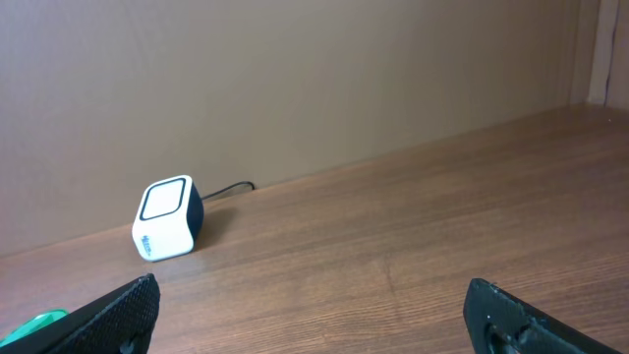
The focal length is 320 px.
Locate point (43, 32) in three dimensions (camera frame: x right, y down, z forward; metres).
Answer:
(-0.430, -0.229, 0.507)

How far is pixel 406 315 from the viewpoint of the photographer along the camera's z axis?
295 millimetres

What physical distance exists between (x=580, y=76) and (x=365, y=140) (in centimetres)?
40.9

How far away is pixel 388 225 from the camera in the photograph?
423mm

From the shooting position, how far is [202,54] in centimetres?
53.3

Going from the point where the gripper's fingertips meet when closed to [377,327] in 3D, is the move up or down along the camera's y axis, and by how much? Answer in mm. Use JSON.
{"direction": "down", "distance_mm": 105}

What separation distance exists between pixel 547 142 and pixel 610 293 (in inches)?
12.31

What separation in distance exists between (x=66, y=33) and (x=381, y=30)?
20.24 inches

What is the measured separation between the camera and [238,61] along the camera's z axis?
540mm

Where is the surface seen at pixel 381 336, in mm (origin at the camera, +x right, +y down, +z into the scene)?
(62, 143, 282)

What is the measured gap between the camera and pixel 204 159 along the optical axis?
2.008 feet

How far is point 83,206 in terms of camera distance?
64.2 centimetres

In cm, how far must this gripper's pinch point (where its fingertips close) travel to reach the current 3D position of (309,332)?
24.0

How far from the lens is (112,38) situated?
0.515 metres

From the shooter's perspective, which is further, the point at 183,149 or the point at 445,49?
the point at 183,149

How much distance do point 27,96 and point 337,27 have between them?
548mm

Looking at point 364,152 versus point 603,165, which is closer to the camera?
point 603,165

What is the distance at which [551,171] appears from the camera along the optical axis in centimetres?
43.2

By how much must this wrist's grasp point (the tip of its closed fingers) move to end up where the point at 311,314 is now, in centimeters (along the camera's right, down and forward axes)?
(0.0, 10.7, 23.1)

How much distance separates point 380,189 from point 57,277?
1.849 ft

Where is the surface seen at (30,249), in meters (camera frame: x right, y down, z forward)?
(-0.599, 0.157, 0.674)

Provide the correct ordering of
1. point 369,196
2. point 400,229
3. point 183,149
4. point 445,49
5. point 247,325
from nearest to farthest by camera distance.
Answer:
1. point 247,325
2. point 400,229
3. point 369,196
4. point 445,49
5. point 183,149

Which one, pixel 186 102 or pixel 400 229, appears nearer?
pixel 400 229

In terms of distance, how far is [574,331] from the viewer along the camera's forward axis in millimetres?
63

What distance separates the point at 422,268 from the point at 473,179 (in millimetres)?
197

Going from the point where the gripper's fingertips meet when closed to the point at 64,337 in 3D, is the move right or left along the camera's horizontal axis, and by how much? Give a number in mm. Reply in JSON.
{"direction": "left", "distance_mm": 47}

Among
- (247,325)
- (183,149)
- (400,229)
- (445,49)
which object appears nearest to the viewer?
(247,325)
